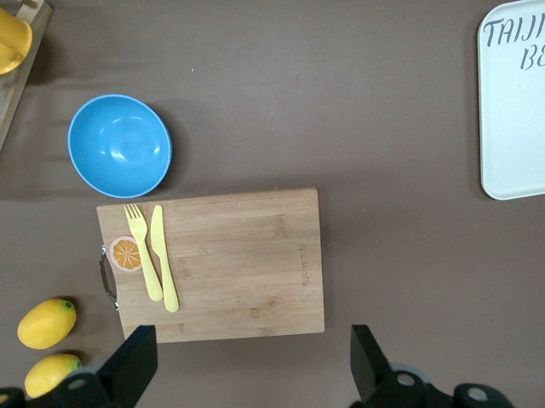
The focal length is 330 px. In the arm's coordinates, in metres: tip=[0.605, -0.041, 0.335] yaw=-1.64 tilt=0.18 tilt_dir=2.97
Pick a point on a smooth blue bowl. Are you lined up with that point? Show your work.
Smooth blue bowl: pixel (120, 144)
Going straight down, the gripper lands at: (272, 192)
Gap right in the image ≈ -0.213 m
Gap up in the image ≈ 0.072 m
Image right, in the arm's axes = (cos(yaw), sin(yaw)) = (cos(-1.64), sin(-1.64)) = (-0.069, -0.998)
Image up, in the arm's axes = (-sin(yaw), cos(yaw)) = (0.998, -0.069)
Move = gap right * image right + gap up * image up = -0.213 * (-0.069, -0.998) + 0.072 * (0.998, -0.069) = (0.087, 0.208) m
Target = tip + move = (0.605, -0.041) + (0.087, 0.208) = (0.692, 0.167) m
Distance to move = sqrt(0.087^2 + 0.208^2) = 0.225 m
Lined up (within 0.02 m)? 0.225 >= 0.02, so no
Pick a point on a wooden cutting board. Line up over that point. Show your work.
Wooden cutting board: pixel (244, 251)
Going straight down, the gripper lands at: (272, 192)
Gap right in the image ≈ -0.043 m
Gap up in the image ≈ -0.090 m
Image right, in the arm's axes = (cos(yaw), sin(yaw)) = (cos(-1.64), sin(-1.64)) = (-0.069, -0.998)
Image up, in the arm's axes = (-sin(yaw), cos(yaw)) = (0.998, -0.069)
Move = gap right * image right + gap up * image up = -0.043 * (-0.069, -0.998) + (-0.090) * (0.998, -0.069) = (-0.087, 0.049) m
Target = tip + move = (0.605, -0.041) + (-0.087, 0.049) = (0.518, 0.008) m
Distance to move = sqrt((-0.087)^2 + 0.049^2) = 0.100 m
Already lined up (within 0.02 m)? 0.100 >= 0.02, so no
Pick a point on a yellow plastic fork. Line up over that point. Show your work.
Yellow plastic fork: pixel (137, 221)
Going straight down, the gripper lands at: (272, 192)
Gap right in the image ≈ -0.199 m
Gap up in the image ≈ -0.039 m
Image right, in the arm's axes = (cos(yaw), sin(yaw)) = (cos(-1.64), sin(-1.64)) = (-0.069, -0.998)
Image up, in the arm's axes = (-sin(yaw), cos(yaw)) = (0.998, -0.069)
Move = gap right * image right + gap up * image up = -0.199 * (-0.069, -0.998) + (-0.039) * (0.998, -0.069) = (-0.025, 0.201) m
Target = tip + move = (0.605, -0.041) + (-0.025, 0.201) = (0.580, 0.160) m
Distance to move = sqrt((-0.025)^2 + 0.201^2) = 0.203 m
Already lined up (within 0.02 m)? 0.203 >= 0.02, so no
